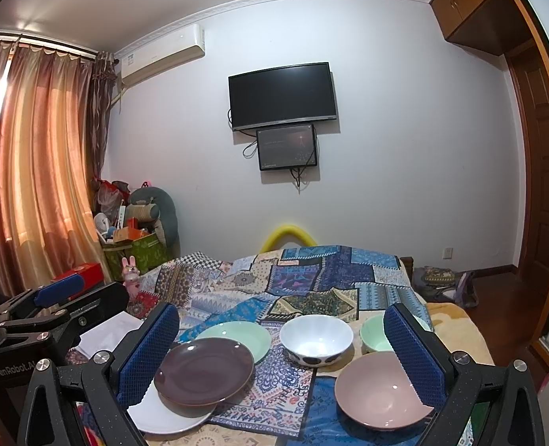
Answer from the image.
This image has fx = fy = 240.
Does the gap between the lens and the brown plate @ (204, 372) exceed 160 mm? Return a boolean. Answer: True
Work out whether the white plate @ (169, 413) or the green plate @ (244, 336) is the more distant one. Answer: My answer is the green plate.
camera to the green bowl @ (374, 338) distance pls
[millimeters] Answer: The depth is 425 mm.
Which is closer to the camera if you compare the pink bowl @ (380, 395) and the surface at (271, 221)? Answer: The pink bowl @ (380, 395) is the nearer one.
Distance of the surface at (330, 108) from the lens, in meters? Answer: I'd say 1.444 m.
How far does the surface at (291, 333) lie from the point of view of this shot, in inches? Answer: Its depth is about 17.8 in.
